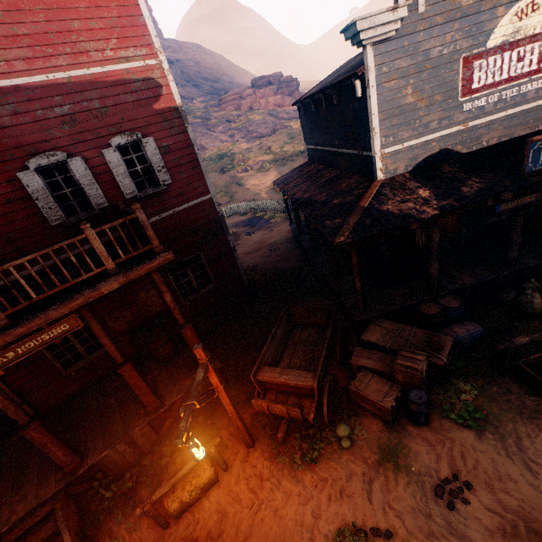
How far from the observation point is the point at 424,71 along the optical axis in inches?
283

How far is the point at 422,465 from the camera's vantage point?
17.9ft

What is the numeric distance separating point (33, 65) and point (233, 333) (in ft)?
31.0

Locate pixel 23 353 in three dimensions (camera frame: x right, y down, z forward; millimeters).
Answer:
(-4506, 1502, 4930)

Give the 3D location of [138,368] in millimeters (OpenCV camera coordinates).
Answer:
(-4329, 3195, 8852)

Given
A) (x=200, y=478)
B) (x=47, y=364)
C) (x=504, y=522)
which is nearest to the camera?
(x=504, y=522)

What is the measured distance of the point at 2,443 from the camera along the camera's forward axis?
25.1 ft

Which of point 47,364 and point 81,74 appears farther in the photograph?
point 47,364

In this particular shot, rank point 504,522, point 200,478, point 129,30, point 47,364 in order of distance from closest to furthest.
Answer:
1. point 504,522
2. point 200,478
3. point 129,30
4. point 47,364

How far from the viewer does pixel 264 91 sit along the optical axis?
49.7 meters

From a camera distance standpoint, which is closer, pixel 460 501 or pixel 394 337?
pixel 460 501

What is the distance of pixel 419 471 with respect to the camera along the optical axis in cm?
539

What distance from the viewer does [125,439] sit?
6801mm

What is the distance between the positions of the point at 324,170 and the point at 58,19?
373 inches

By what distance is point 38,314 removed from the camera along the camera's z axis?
4867mm

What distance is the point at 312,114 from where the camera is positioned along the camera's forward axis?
481 inches

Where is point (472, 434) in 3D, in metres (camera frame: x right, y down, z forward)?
(4.21, 3.43, 5.68)

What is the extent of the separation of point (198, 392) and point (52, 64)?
8.39 metres

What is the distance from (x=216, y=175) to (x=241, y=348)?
96.9ft

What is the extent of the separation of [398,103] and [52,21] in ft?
29.0

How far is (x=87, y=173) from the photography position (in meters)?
7.43

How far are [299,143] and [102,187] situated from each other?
112 feet

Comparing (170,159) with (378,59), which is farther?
(170,159)
